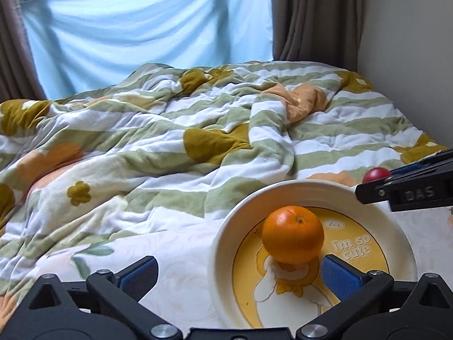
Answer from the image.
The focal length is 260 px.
required jaw opening for the orange at x=293, y=233 ... 6 centimetres
distance between the plate at x=255, y=292 and the orange at x=293, y=233 ... 6 centimetres
